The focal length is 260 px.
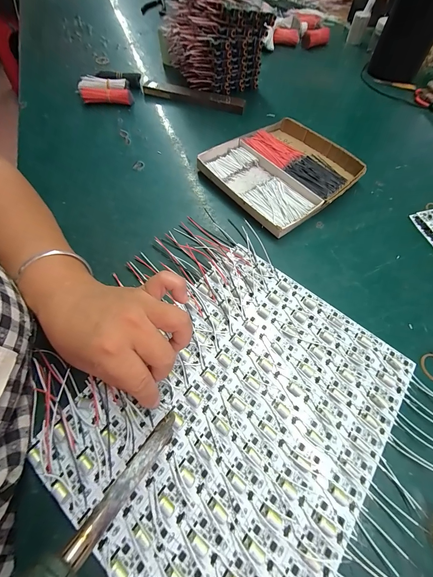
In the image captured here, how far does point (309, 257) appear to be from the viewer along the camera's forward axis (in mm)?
326

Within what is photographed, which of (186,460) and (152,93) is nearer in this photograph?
(186,460)

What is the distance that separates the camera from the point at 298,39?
630 millimetres

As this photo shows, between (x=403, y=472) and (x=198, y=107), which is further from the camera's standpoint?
(x=198, y=107)

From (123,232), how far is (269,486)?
0.318 metres

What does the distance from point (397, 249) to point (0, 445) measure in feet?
1.478

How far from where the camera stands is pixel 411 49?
1.656 ft

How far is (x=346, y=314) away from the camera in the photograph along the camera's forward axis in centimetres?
29.0

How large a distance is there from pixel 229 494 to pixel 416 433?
0.178m

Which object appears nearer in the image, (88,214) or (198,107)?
(88,214)

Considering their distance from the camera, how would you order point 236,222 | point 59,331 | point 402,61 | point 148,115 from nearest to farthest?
point 59,331
point 236,222
point 148,115
point 402,61

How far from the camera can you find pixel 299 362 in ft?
0.872

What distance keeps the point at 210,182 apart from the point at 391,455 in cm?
39.2

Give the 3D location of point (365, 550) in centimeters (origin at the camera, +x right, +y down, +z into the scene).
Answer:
(11.5, 19.7, 20.3)

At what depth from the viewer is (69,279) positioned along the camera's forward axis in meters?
0.233

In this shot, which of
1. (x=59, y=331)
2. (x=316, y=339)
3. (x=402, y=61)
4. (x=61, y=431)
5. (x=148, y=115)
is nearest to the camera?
(x=59, y=331)

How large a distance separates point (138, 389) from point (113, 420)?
0.065 m

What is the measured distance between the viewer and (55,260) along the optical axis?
24.2 centimetres

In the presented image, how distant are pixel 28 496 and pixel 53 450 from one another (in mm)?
31

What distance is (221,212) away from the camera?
366mm

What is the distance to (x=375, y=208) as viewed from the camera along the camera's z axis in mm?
367

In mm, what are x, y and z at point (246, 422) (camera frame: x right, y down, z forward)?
(29, 120, 244)

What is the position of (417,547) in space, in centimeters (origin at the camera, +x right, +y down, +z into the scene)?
(15.7, 19.8, 20.3)
